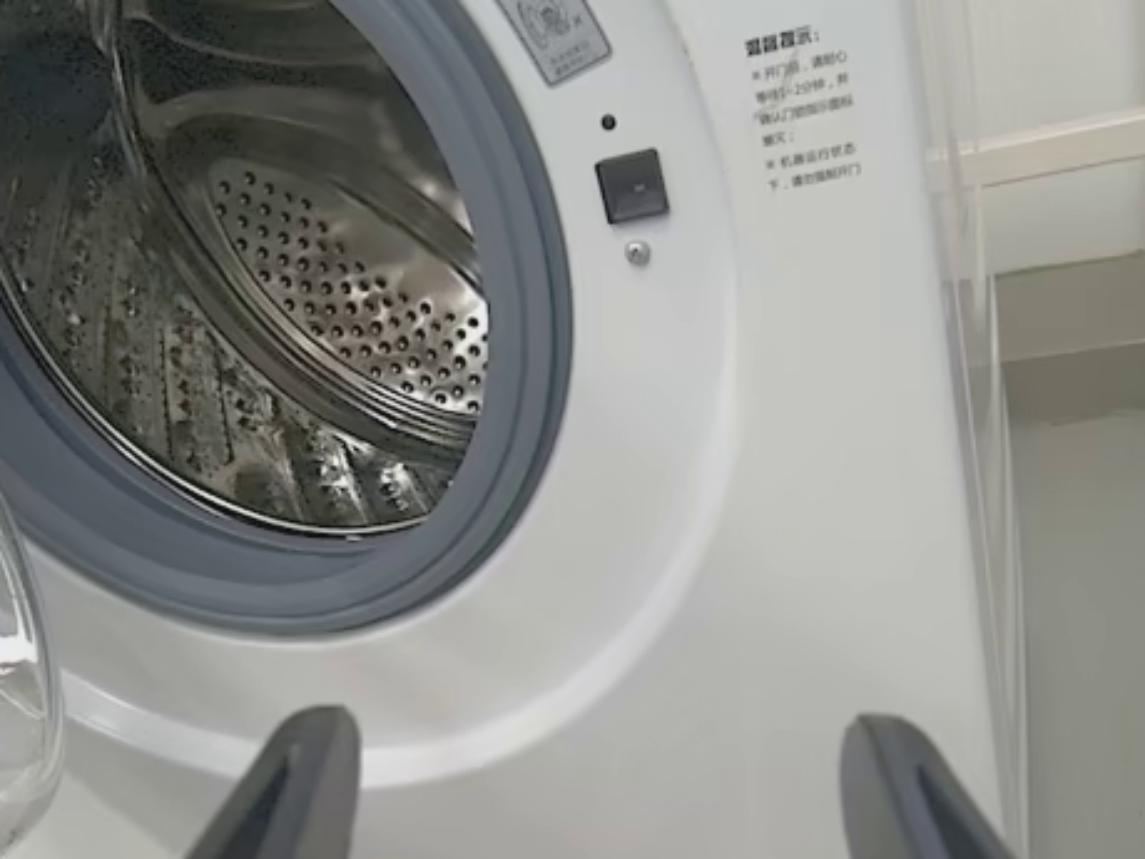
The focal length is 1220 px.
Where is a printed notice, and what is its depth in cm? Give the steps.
Position in the image: (800, 70)
Opposite edges: (793, 28), (814, 186)
Size in the image = sqrt((814 - 793)^2 + (186 - 28)^2) = 159 px
Actual size: about 4.5 cm
Distance from the camera = focal length * actual size / size in the image = 1220 * 4.5 / 159 = 34.5 cm
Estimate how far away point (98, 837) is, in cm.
65.9
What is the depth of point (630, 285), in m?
0.42
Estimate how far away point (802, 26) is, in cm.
34.4
